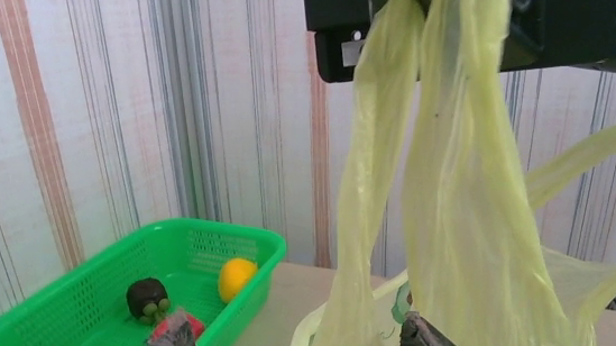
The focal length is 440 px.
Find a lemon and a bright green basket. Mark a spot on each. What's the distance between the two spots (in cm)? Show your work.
Lemon: at (238, 272), depth ≈ 66.5 cm
Bright green basket: at (81, 315), depth ≈ 61.2 cm
Offset in the image plane ≈ 22.2 cm
Depth offset = 66.5 - 61.2 = 5.3 cm
Distance = sqrt(offset in the image plane^2 + depth offset^2) = sqrt(22.2^2 + 5.3^2) = 22.8 cm
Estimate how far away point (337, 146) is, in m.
0.76
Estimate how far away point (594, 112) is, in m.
0.61
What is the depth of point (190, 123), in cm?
82.3
